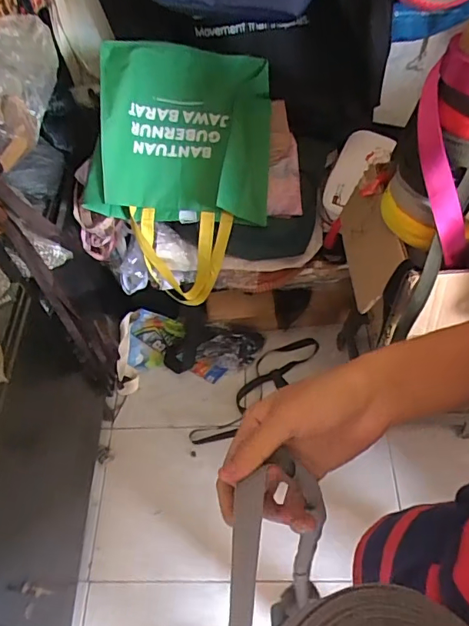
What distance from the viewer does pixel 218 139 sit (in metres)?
1.074

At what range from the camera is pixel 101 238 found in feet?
3.695

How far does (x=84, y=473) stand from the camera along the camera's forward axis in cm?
142.2

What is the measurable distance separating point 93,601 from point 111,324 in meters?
0.712

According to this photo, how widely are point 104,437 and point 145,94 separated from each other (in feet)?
3.033

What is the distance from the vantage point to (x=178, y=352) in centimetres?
148.5

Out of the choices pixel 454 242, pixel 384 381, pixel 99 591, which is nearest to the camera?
pixel 384 381

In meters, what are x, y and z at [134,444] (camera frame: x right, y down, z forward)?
(-0.286, 0.373, 1.391)

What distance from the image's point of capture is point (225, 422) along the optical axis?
1.414 metres

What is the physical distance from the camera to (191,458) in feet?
4.475

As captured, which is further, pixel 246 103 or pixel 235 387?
pixel 235 387

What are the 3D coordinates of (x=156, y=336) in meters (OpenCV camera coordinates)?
(-0.244, 0.073, 1.531)

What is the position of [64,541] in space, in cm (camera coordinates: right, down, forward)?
(-46.8, 62.8, 134.2)

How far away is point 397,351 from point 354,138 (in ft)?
3.208

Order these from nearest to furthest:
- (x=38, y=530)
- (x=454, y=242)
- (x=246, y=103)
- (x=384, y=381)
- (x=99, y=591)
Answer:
(x=384, y=381)
(x=454, y=242)
(x=246, y=103)
(x=99, y=591)
(x=38, y=530)

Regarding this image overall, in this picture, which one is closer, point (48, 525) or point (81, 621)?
point (81, 621)

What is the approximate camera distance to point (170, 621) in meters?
1.142

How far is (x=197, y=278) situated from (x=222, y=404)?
1.421 ft

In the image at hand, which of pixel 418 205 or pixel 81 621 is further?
pixel 81 621

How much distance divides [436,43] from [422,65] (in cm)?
6.9

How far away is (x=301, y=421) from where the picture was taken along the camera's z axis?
1.006 ft

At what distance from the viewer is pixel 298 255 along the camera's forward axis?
1.242m

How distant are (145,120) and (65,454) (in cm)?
94.5
